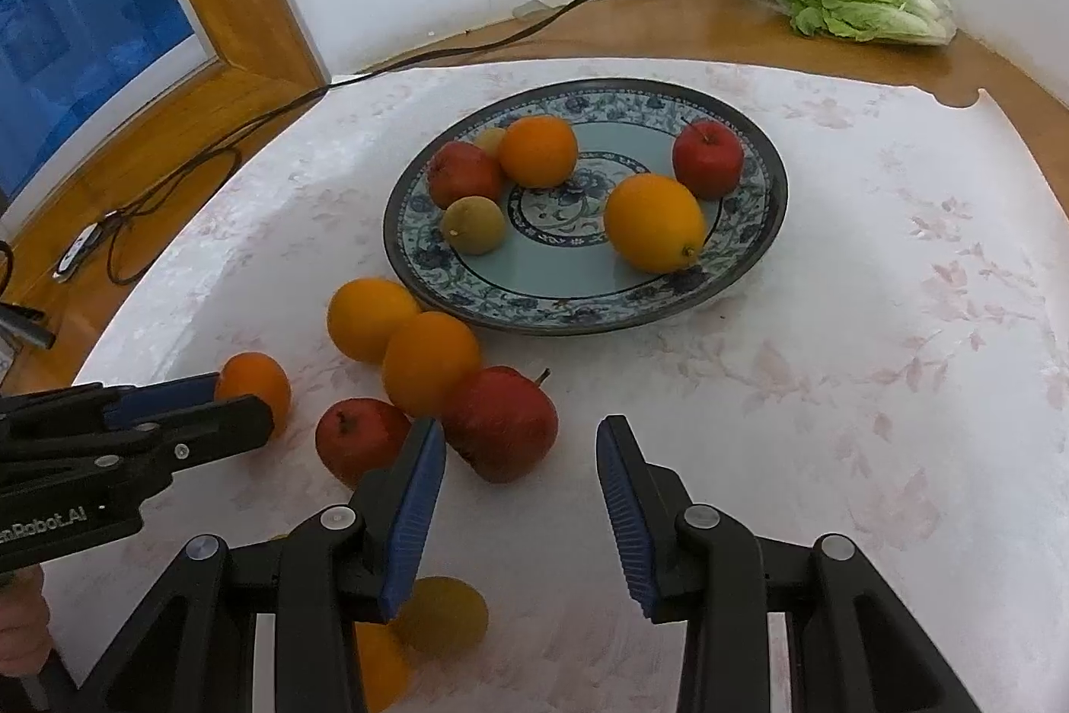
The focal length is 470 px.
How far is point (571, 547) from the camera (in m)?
0.119
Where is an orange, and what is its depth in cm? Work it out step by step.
Location: (537, 152)
Opposite edges: (497, 151), (577, 151)
Span in pixels = 577 - 497 = 80 px
Physical span ≈ 3.4 cm
Depth = focal length * physical span / span in pixels = 470 * 3.4 / 80 = 20.0 cm
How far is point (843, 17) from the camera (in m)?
0.277
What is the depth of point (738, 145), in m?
0.164
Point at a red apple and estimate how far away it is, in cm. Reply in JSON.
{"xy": [706, 155], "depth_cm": 16.4}
